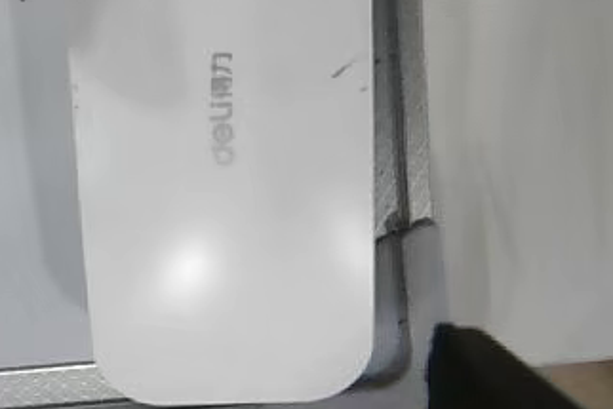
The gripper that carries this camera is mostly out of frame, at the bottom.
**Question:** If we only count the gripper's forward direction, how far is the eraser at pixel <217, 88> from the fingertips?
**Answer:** 8.9cm

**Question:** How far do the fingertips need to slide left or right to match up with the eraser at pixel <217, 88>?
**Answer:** Right 0.9cm

